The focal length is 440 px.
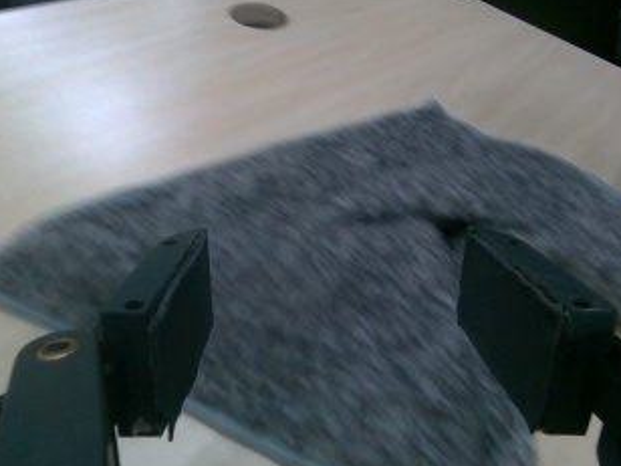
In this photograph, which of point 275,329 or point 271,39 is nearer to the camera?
point 275,329

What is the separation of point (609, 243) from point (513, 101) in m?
0.147

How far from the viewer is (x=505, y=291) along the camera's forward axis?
0.085m

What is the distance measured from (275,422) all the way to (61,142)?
0.594 ft

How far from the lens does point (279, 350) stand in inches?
6.84

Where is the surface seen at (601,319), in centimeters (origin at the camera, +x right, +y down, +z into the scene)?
(4.4, 1.3, 6.8)

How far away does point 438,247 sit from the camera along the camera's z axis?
22.4cm

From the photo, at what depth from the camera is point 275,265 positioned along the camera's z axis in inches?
7.87

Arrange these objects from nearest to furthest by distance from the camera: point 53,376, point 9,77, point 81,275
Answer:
point 53,376, point 81,275, point 9,77

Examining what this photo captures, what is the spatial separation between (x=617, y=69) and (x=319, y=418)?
0.447 m

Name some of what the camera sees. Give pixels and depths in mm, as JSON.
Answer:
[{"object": "cloth", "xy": [351, 293], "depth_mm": 198}]

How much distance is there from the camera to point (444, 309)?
201 mm

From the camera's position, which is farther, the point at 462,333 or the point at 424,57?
the point at 424,57

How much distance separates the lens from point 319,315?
188mm

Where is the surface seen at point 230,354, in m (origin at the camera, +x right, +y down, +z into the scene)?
(-0.031, 0.047, 0.169)

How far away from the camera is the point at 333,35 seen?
14.18 inches

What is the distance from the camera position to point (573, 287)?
0.075m

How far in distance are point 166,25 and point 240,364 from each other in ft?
0.893
